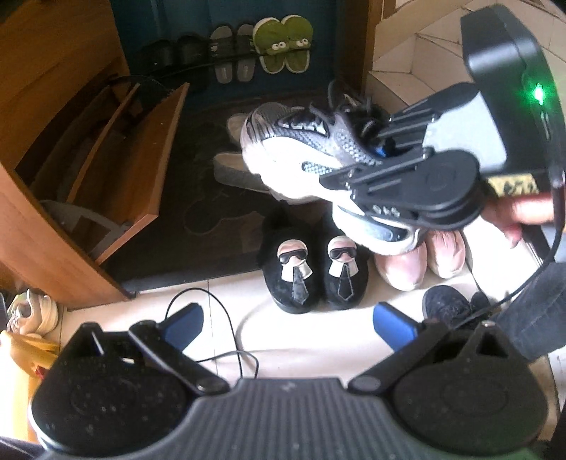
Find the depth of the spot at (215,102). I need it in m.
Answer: Around 0.994 metres.
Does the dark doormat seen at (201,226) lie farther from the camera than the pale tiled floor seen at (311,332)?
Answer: Yep.
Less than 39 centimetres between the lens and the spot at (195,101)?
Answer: Nope.
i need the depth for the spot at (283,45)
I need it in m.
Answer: Around 0.769 metres.
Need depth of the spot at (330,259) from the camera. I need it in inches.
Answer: Around 19.0 inches.
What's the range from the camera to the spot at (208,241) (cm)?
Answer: Around 60.2 centimetres.
